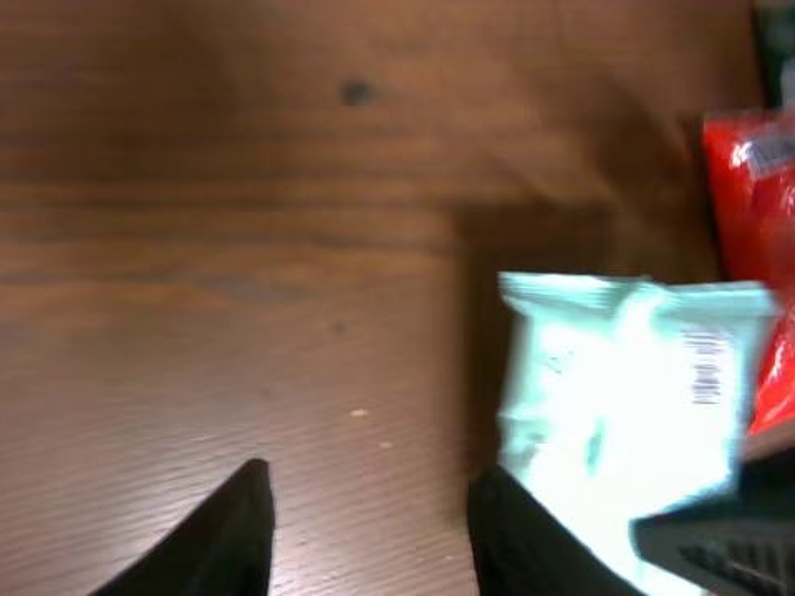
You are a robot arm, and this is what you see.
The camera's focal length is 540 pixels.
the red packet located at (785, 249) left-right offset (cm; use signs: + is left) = -20.1
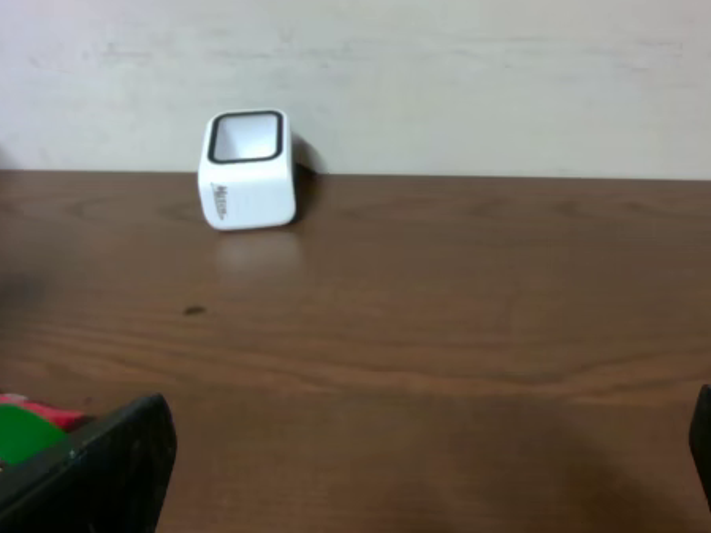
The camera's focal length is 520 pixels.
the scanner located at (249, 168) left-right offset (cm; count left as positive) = 16.8
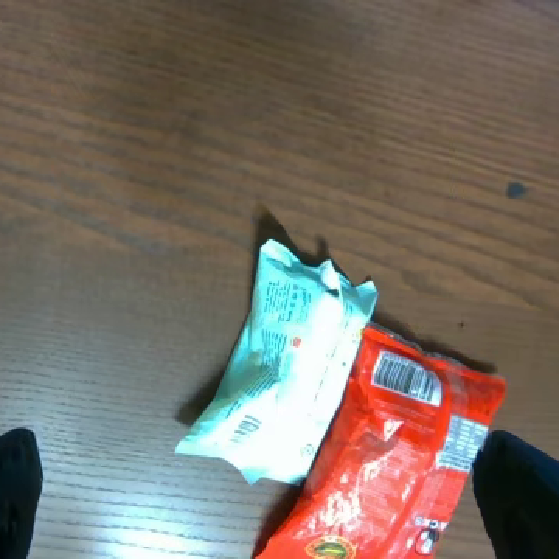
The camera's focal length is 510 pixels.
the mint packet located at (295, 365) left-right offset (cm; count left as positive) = -2.3
